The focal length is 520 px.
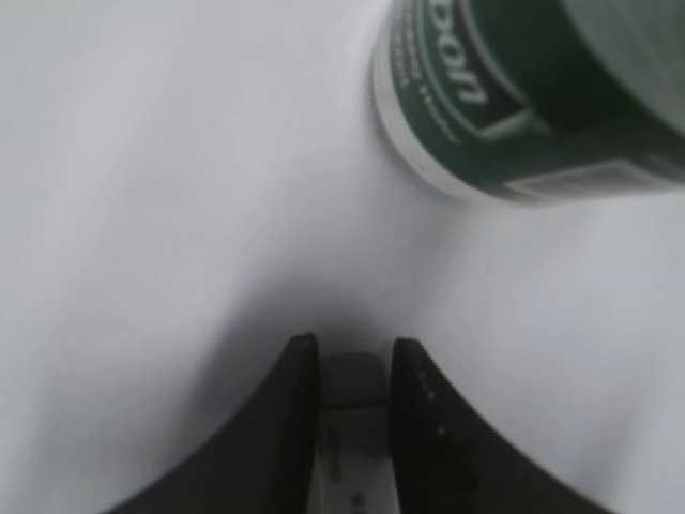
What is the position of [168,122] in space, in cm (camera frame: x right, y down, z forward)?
(-3.7, -2.5, 11.2)

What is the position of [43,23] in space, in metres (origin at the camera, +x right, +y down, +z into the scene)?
(-0.061, -0.044, 0.108)

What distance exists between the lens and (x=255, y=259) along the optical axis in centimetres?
11.6

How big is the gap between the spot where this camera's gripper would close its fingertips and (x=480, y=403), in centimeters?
3.0

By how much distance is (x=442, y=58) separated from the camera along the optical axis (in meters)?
0.070

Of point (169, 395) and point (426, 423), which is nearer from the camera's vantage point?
point (426, 423)

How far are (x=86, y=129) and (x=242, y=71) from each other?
0.113 feet

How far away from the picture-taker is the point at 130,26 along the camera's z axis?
0.361 ft

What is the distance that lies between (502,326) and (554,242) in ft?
0.076

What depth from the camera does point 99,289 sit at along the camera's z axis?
4.41 inches

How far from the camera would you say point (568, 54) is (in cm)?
5.1

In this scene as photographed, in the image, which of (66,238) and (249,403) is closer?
(249,403)

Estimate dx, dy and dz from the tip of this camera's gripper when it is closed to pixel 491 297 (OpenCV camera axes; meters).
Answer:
(0.032, -0.022, 0.004)

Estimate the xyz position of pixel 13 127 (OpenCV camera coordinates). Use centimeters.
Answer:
(-6.7, -2.3, 10.8)

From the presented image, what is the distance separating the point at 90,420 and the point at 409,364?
6.9 centimetres

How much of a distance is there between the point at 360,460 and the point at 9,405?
0.074 m

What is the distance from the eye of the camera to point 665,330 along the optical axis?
130 mm

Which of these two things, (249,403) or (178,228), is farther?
(178,228)

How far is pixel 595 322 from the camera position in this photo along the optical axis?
12.7 cm

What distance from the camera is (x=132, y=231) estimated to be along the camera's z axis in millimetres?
112

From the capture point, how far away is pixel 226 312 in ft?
0.379

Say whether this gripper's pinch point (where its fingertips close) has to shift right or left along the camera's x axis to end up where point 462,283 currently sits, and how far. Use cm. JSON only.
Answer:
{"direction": "right", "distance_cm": 2.5}

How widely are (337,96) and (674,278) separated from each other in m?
0.093

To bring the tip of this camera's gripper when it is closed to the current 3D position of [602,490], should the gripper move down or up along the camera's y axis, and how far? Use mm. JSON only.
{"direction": "down", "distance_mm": 26}

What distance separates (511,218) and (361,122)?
1.63 inches
